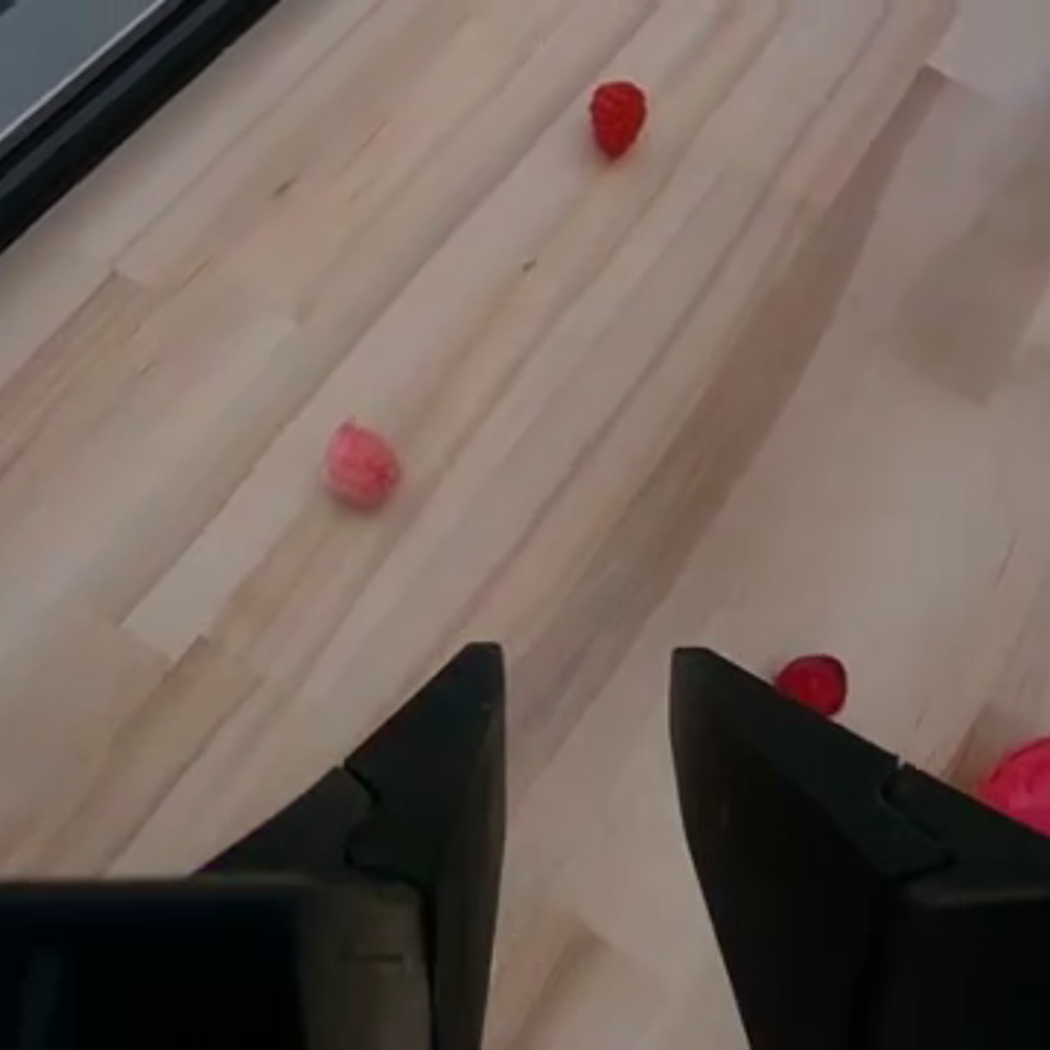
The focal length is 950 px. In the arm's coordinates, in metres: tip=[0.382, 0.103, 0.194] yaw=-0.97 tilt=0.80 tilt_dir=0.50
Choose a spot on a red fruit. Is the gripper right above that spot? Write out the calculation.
Red fruit: at (616, 106)
Spot straight below the gripper: (472, 873)
Offset right in the image ≈ 0.051 m
Offset up in the image ≈ 0.291 m
Image right, in the arm's axes = (cos(yaw), sin(yaw)) = (cos(-0.97), sin(-0.97)) = (0.565, -0.825)
Image up, in the arm's axes = (-sin(yaw), cos(yaw)) = (0.825, 0.565)
Move = offset right × image right + offset up × image up = 0.051 × (0.565, -0.825) + 0.291 × (0.825, 0.565) = (0.269, 0.122) m
New position = tip + move = (0.382, 0.103) + (0.269, 0.122) = (0.651, 0.225) m
Length of the move = √(0.269² + 0.122²) = 0.295 m
Lined up (within 0.02 m)? 0.295 ≥ 0.02, so no
